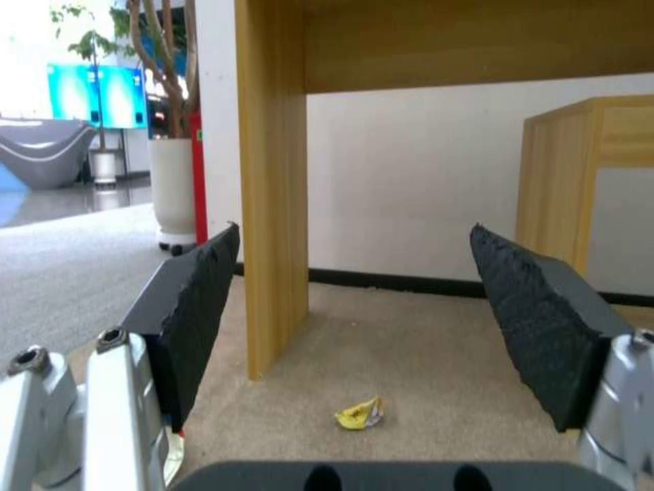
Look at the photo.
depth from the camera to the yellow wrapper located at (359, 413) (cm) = 73.2
